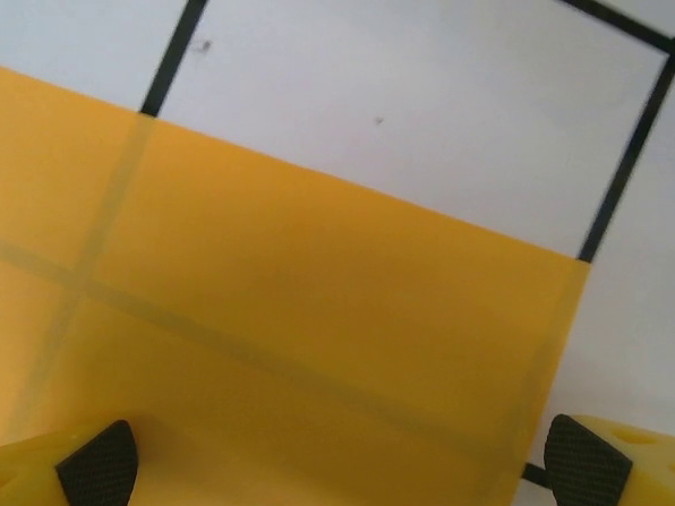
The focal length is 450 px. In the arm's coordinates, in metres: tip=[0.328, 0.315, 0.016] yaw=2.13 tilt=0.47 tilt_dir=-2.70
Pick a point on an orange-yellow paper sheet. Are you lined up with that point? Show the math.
Orange-yellow paper sheet: pixel (326, 353)
Spot straight below the gripper: (338, 431)
Gap right in the picture ≈ -0.003 m
Gap up in the picture ≈ 0.017 m
Picture right, in the arm's axes = (cos(yaw), sin(yaw)) = (cos(2.13), sin(2.13)) = (-0.531, 0.848)
Picture up, in the arm's axes = (-sin(yaw), cos(yaw)) = (-0.848, -0.531)
Move = gap right · picture right + gap up · picture up = -0.003 · (-0.531, 0.848) + 0.017 · (-0.848, -0.531) = (-0.013, -0.012) m
Goal = tip + move = (0.328, 0.315) + (-0.013, -0.012) = (0.315, 0.303) m
Distance to move = √((-0.013)² + (-0.012)²) = 0.018 m
Lined up (within 0.02 m)? 0.018 < 0.02, so yes
